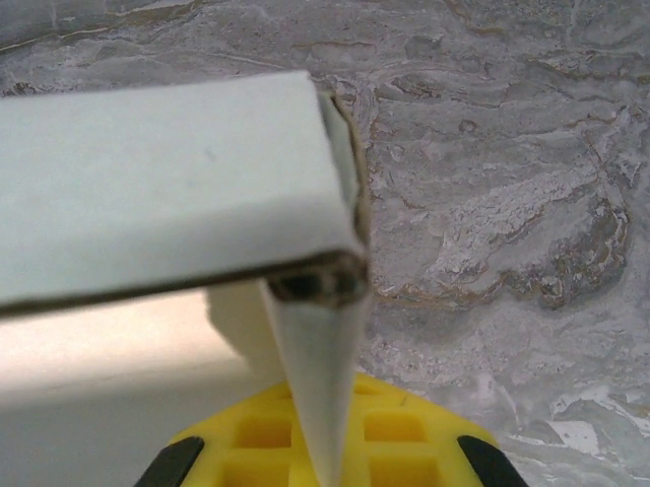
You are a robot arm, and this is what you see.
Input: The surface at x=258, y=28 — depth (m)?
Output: 0.320
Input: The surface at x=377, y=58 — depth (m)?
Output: 0.320
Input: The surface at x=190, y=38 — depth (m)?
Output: 0.315
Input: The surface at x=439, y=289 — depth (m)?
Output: 0.283
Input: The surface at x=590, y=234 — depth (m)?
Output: 0.298
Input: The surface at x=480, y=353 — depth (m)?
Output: 0.275
